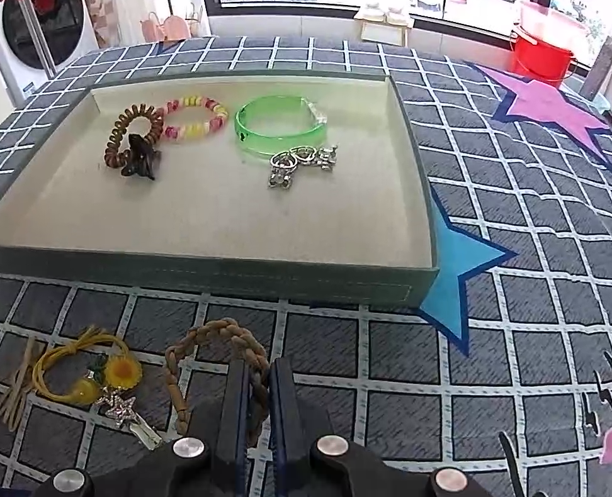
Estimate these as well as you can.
Estimate the true distance between the point at (136, 121) and the point at (260, 488). [cm] A rough figure will do.
Answer: 31 centimetres
What's the depth to the point at (264, 367)? [cm] A rough figure will do.
Answer: 13 centimetres
Tell me how much more distant the point at (136, 121) is than the point at (126, 401). [cm] A rough figure will do.
Answer: 16 centimetres
How far away does the point at (575, 146) sit from the point where this was shot? [cm] A rough figure will do.
Answer: 33 centimetres
I want to know how far the point at (260, 488) is from the camera. [cm] A rough figure will do.
Answer: 14 centimetres
Please report the distance between the lens and the point at (281, 342). [cm] A rough figure will do.
Answer: 19 centimetres
What depth would a depth sensor at the camera report for the point at (26, 259)? [cm] A rough figure will do.
Answer: 19 centimetres
